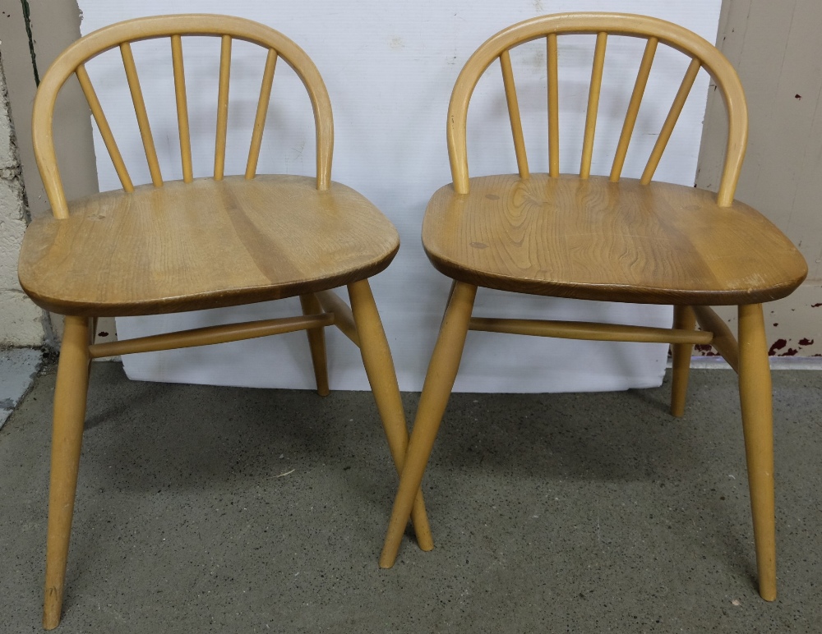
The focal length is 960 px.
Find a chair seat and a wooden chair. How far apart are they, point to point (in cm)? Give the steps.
Chair seat: pixel (610, 243), depth ≈ 103.0 cm
Wooden chair: pixel (200, 249), depth ≈ 101.0 cm
Difference in the image plane ≈ 43.5 cm
Depth difference = 103.0 - 101.0 = 2.0 cm
Straight-line distance = sqrt(difference in the image plane^2 + depth difference^2) = sqrt(43.5^2 + 2.0^2) = 43.5 cm
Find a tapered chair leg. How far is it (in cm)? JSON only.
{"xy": [65, 459], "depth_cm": 104.1}
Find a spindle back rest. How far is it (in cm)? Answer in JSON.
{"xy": [600, 30], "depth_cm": 118.7}
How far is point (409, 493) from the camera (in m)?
1.111
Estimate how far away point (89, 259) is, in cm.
99.1
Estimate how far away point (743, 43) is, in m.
1.369
